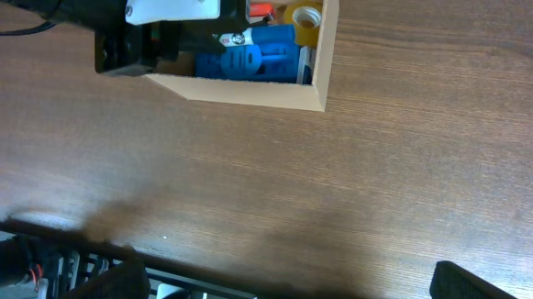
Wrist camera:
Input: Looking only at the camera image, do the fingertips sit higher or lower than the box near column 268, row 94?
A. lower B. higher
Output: A.
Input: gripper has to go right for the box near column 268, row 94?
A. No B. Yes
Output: A.
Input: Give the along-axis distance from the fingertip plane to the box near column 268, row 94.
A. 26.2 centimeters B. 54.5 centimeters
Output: A.
